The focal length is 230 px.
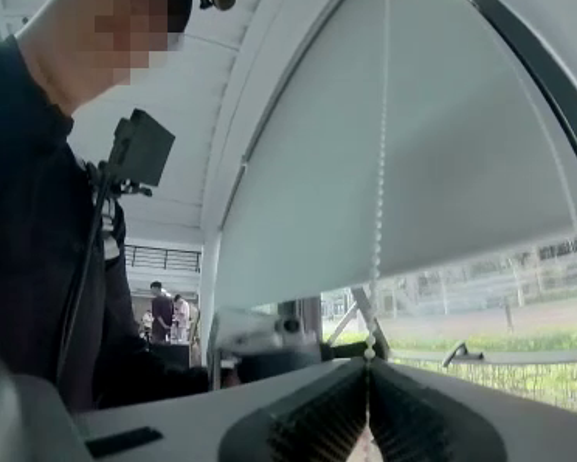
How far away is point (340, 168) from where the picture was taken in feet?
2.01

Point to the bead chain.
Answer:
(382, 138)

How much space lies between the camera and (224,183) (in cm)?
248.9

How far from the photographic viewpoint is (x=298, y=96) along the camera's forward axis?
41.26 inches

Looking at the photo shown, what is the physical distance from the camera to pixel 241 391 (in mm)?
79

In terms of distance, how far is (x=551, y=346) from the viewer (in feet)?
0.90

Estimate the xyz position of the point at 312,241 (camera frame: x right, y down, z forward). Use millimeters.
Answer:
(70, 30, 703)

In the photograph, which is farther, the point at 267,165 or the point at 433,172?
the point at 267,165

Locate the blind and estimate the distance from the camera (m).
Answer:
(400, 166), 0.398 m

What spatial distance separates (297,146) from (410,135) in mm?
618

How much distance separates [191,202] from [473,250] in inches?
145.95

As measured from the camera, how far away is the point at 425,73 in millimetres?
358

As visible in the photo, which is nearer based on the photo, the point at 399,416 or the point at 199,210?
the point at 399,416

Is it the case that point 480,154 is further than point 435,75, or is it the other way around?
point 435,75

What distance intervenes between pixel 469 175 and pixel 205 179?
3.02 meters

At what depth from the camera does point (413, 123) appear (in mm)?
379

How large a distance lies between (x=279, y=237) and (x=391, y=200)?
0.61 meters

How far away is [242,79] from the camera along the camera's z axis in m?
1.43

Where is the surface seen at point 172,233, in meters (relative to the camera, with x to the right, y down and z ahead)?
(-2.050, 0.022, 4.261)
